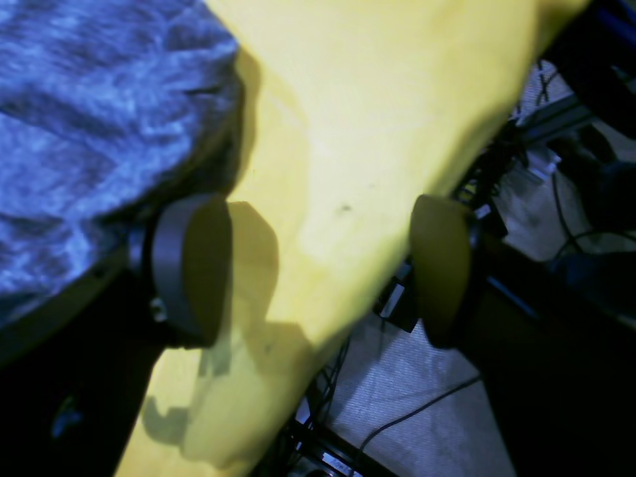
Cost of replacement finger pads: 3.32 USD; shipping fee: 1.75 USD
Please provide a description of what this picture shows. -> A gripper with two dark fingers is positioned over a yellow surface holding a heathered blue-grey cloth, with black framework and cables visible on the grey floor beyond.
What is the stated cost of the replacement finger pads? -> 3.32 USD
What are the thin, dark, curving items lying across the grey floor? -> They are cables.
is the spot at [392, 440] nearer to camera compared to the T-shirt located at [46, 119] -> No
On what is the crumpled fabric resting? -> A yellow surface
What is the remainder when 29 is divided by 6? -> 5
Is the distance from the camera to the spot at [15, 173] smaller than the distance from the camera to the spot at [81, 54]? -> Yes
